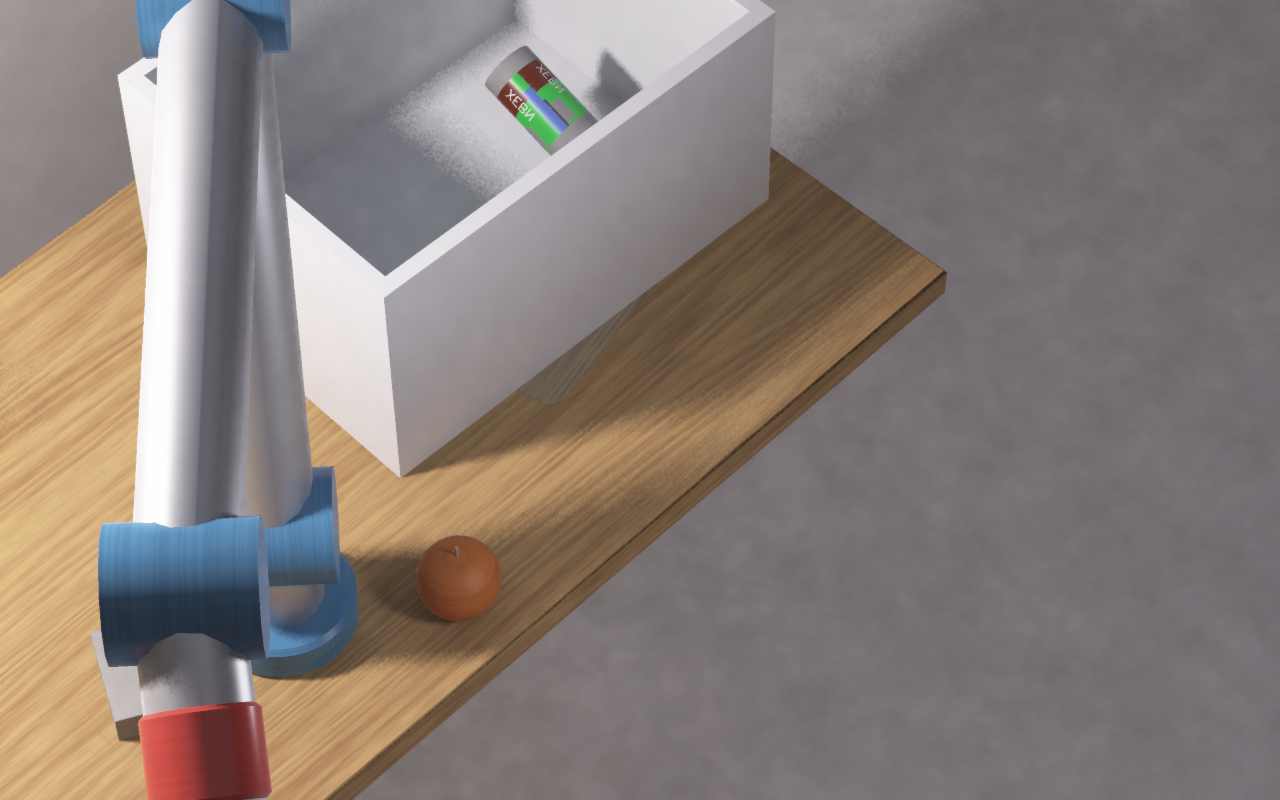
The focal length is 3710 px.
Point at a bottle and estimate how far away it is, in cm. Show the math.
Position in the image: (539, 100)
Edges: (518, 121), (560, 81)
Span in pixels = √((560 − 518)² + (121 − 81)²) = 58 px
Actual span ≈ 4.6 cm
Depth = focal length × actual span ÷ span in pixels = 3710 × 4.6 ÷ 58 = 294.2 cm
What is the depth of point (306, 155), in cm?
300.9
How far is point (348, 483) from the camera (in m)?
2.83
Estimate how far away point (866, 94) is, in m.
3.97
